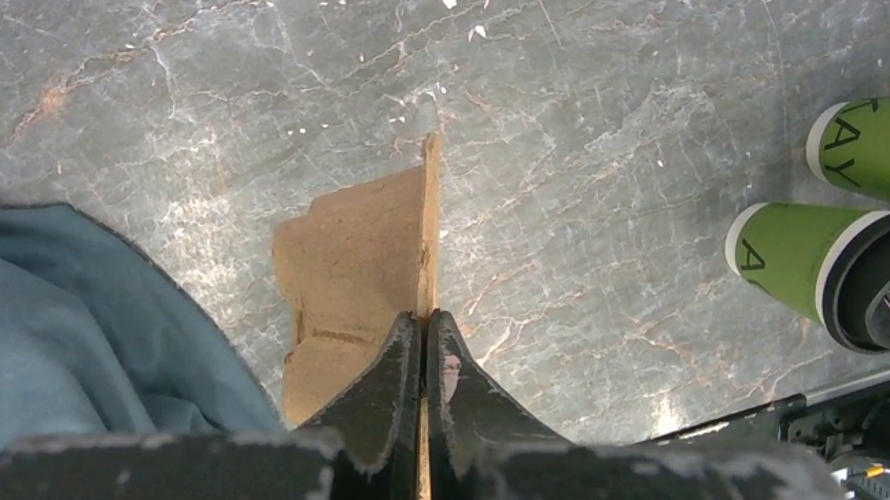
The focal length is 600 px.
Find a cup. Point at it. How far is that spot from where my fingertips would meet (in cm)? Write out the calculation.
Where the fingertips would meet: pixel (425, 324), depth ≈ 14.9 cm
Cup: pixel (861, 267), depth ≈ 33.4 cm
Ahead = object depth - fingertip depth = 33.4 - 14.9 = 18.5 cm
Right of the fingertips ≈ 24.6 cm
Down from the fingertips ≈ -0.8 cm
Total distance = √(ahead² + right² + down²) = √(18.5² + 24.6² + (-0.8)²) = 30.8 cm
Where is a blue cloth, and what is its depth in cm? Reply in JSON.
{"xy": [29, 336], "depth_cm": 26.7}
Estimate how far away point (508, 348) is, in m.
0.43
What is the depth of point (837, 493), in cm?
3.2
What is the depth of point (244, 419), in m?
0.38
